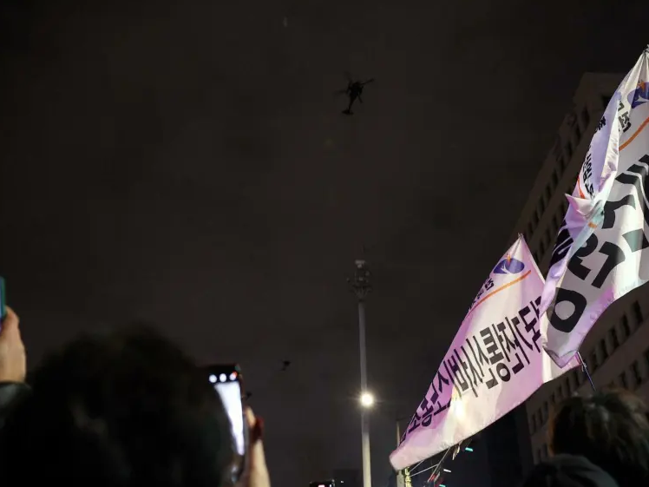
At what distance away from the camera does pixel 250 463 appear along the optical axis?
2236 mm

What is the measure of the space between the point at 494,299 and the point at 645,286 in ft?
137

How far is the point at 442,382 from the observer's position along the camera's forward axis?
336 inches

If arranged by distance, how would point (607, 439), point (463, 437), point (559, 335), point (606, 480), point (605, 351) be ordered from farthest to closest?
point (605, 351)
point (463, 437)
point (559, 335)
point (607, 439)
point (606, 480)

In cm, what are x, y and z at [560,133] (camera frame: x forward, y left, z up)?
(5835, -2122, 986)

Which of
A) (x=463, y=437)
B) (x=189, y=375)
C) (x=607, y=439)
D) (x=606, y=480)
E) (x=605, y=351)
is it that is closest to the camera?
(x=189, y=375)

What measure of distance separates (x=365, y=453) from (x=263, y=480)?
75.6ft

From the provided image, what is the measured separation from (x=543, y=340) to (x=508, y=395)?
87 cm

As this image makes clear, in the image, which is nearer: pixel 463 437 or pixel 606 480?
pixel 606 480

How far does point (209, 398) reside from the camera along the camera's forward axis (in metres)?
1.53

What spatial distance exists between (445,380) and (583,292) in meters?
2.53

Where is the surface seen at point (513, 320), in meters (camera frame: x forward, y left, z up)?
(8.01, -2.34, -0.96)

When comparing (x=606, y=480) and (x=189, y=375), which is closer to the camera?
(x=189, y=375)

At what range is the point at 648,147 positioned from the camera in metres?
7.04

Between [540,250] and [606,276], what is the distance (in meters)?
58.9

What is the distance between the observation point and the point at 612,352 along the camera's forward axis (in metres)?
51.0

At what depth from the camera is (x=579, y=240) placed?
6.85m

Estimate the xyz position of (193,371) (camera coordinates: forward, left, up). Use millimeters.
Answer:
(1544, 309, -303)

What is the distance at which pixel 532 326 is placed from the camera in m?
7.76

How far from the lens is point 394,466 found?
8.66m

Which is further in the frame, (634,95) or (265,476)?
(634,95)

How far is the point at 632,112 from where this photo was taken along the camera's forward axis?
24.2 ft

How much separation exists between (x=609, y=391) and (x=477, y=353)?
549cm
